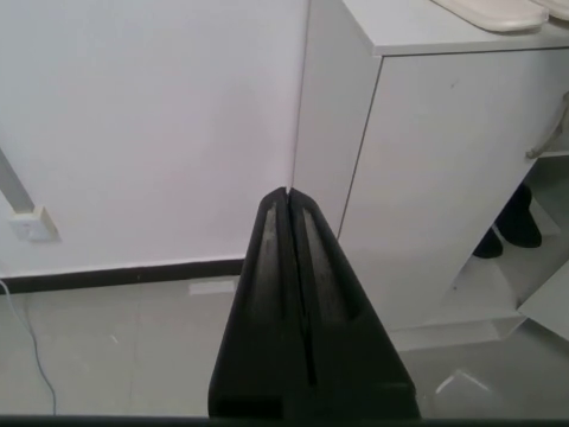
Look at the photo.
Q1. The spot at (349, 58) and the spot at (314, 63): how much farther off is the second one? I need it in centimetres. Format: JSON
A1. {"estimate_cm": 12.7}

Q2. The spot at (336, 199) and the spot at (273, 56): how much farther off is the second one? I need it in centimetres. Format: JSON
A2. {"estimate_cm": 8.2}

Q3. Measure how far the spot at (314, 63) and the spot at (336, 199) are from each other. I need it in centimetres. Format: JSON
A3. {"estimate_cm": 18.0}

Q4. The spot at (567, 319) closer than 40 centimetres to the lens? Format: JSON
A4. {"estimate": false}

